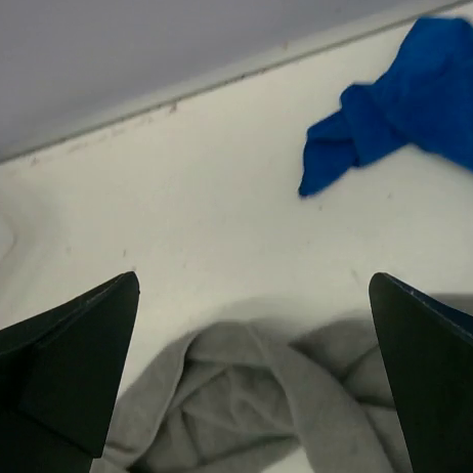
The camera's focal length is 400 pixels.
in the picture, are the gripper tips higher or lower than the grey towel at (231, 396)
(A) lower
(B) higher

(B)

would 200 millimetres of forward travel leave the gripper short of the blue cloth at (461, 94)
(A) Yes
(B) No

(A)

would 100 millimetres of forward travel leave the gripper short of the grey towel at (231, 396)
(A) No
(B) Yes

(A)

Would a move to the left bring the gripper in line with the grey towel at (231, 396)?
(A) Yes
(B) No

(A)

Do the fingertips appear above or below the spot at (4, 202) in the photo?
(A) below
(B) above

(A)

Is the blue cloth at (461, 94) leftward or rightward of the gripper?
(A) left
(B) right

(B)

